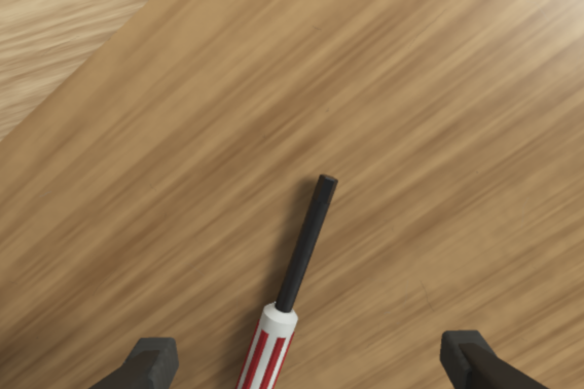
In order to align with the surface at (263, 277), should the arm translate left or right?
left
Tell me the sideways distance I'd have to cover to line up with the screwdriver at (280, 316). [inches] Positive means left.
0.4
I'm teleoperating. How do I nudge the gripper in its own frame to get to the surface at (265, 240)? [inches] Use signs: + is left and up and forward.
[0.7, 0.3, 2.9]
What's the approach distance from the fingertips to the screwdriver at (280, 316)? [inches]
2.3
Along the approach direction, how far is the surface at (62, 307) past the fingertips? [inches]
2.8
